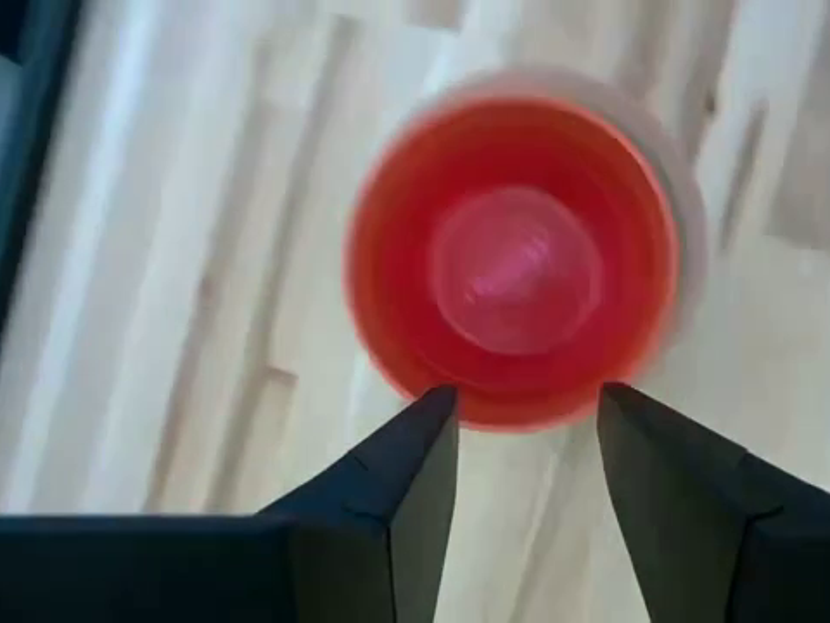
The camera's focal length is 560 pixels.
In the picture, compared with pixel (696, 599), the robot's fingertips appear higher.
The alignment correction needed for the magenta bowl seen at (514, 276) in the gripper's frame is 1 centimeter right and 3 centimeters down.
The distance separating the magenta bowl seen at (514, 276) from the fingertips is 20 centimeters.
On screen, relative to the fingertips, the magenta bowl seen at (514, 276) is higher.
